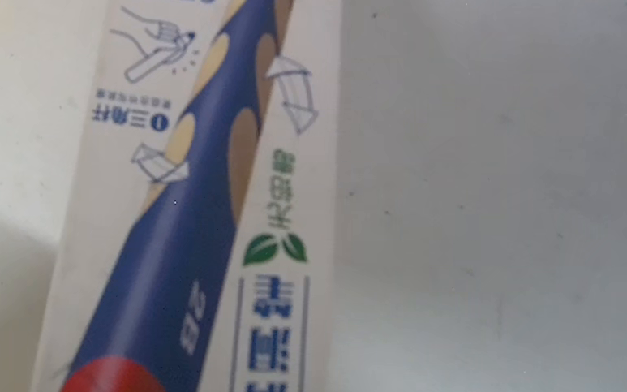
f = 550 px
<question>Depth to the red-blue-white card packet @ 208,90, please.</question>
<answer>roughly 9.5 centimeters</answer>
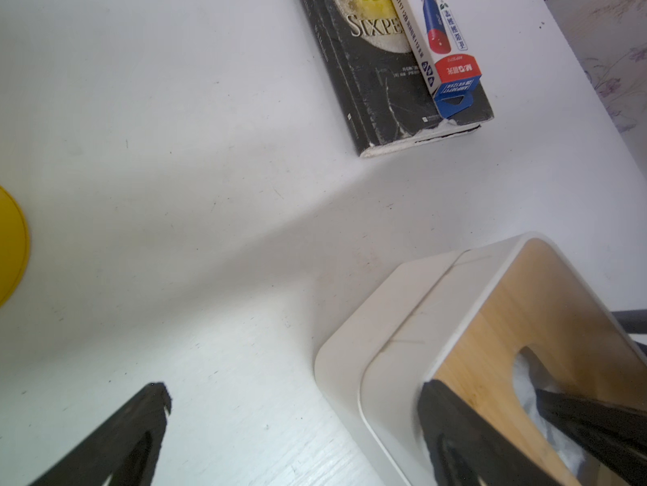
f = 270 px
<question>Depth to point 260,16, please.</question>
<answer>roughly 22.7 centimeters</answer>
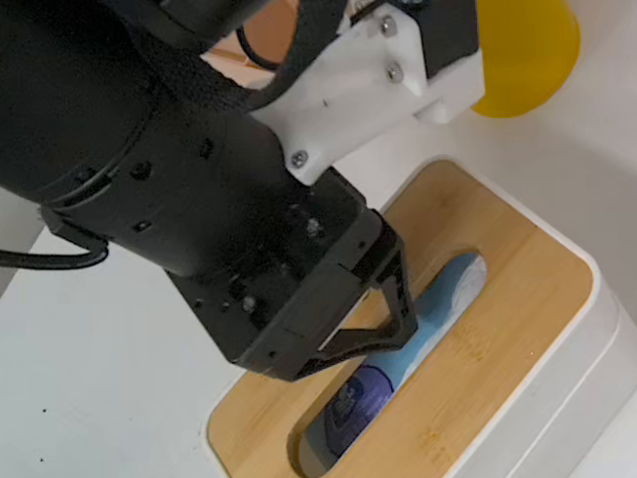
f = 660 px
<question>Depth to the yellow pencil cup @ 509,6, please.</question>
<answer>roughly 37.5 centimeters</answer>
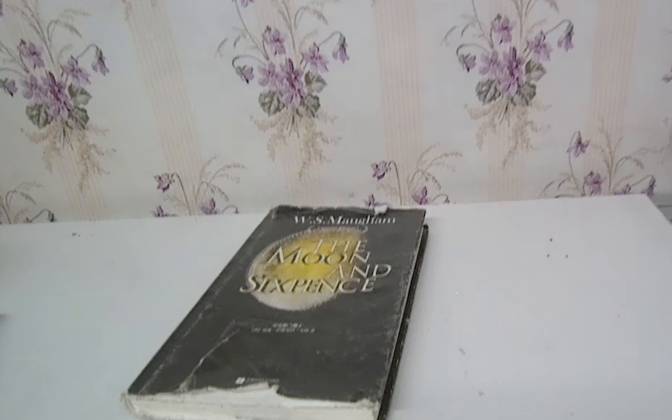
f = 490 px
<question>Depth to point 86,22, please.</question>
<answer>roughly 54.3 centimeters</answer>
